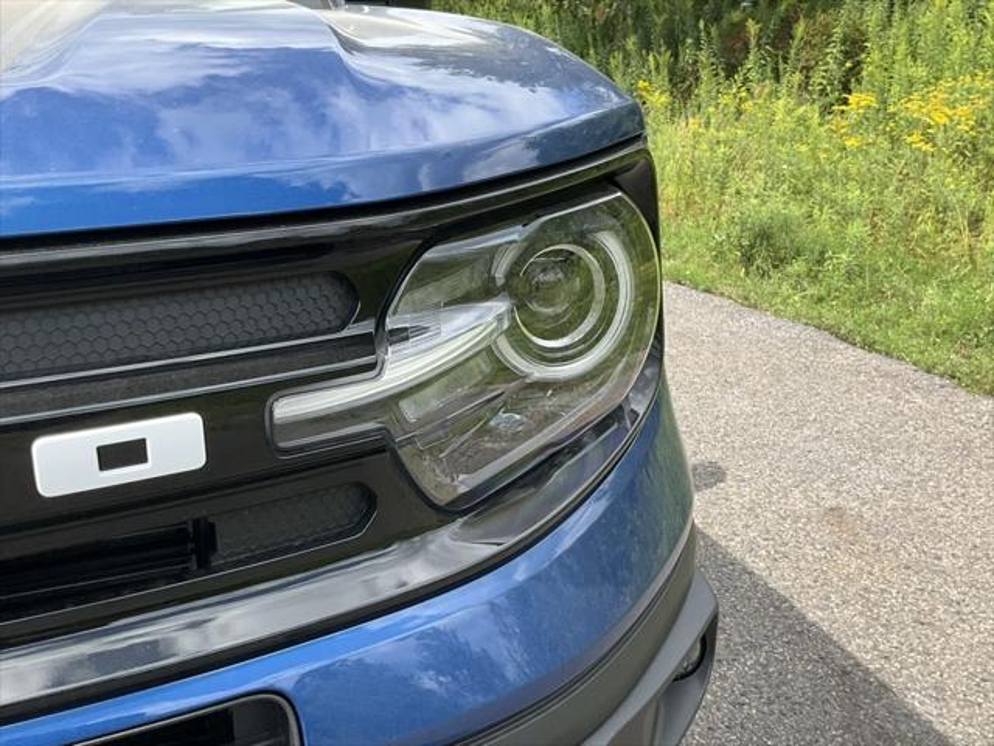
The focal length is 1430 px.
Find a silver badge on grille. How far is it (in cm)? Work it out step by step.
Pixel: (118, 454)
Endpoints: (34, 470), (202, 439)
Size in the image = √((202 - 34)² + (470 - 439)²) = 171 px
True size ≈ 12.5 cm
Distance from the camera = focal length · true size / size in the image = 1430 · 12.5 / 171 = 104.5 cm
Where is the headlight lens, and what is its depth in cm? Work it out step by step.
Pixel: (502, 348)
Endpoints: (281, 445), (654, 246)
Size in the image = √((654 - 281)² + (445 - 246)²) = 423 px
True size ≈ 36.7 cm
Distance from the camera = focal length · true size / size in the image = 1430 · 36.7 / 423 = 124.1 cm
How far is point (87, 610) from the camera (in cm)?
108.2
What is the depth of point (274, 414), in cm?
110.6
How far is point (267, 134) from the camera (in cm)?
110.3
